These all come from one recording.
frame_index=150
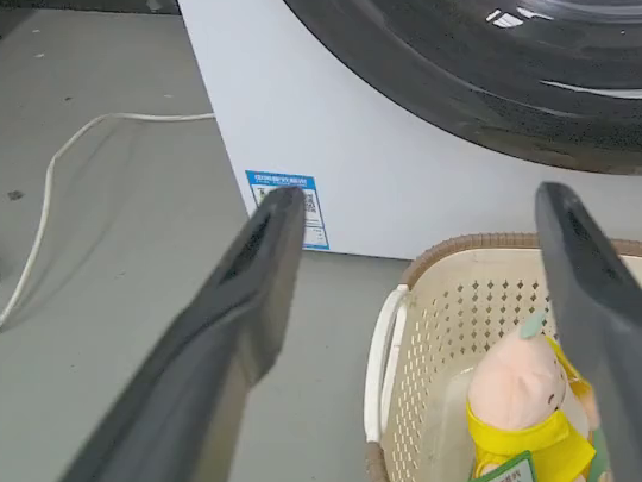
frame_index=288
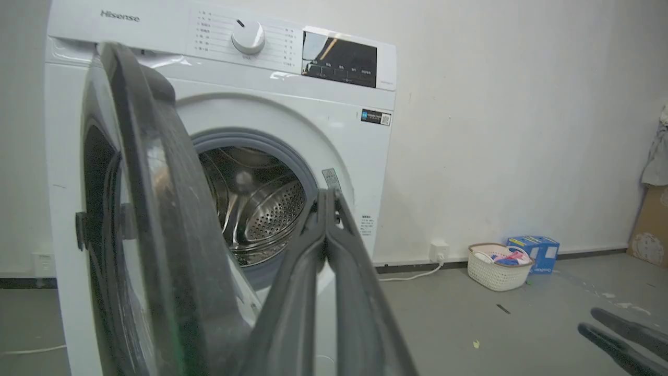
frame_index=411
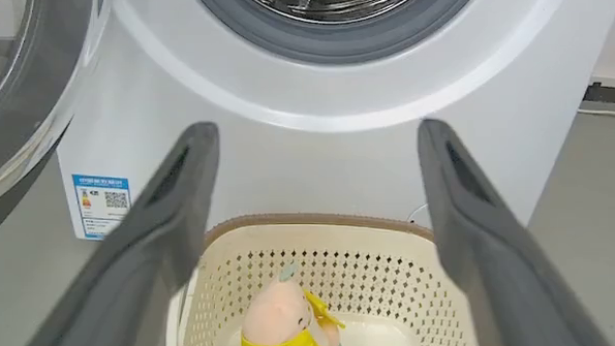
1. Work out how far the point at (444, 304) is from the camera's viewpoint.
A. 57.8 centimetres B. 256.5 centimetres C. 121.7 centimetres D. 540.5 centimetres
A
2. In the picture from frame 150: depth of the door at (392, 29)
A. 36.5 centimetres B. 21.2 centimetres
A
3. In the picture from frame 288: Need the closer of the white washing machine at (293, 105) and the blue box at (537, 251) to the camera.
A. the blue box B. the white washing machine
B
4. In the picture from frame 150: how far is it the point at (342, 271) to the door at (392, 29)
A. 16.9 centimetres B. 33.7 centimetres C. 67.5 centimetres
B
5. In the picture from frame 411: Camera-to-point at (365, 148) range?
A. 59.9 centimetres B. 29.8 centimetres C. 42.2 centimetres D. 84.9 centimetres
A
